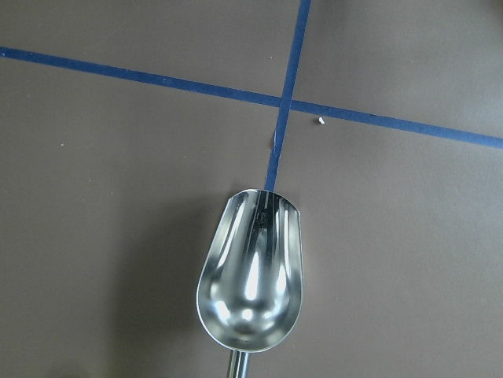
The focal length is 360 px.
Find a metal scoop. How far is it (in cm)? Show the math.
Location: (250, 281)
Endpoints: (198, 281), (301, 285)
Size in pixels = √((301 - 198)² + (285 - 281)²) = 103 px
Actual size ≈ 9.7 cm
Distance from the camera = focal length × actual size / size in pixels = 360 × 9.7 / 103 = 33.9 cm
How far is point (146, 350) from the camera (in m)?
0.38
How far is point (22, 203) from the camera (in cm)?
37.0
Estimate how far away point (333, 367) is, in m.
0.38
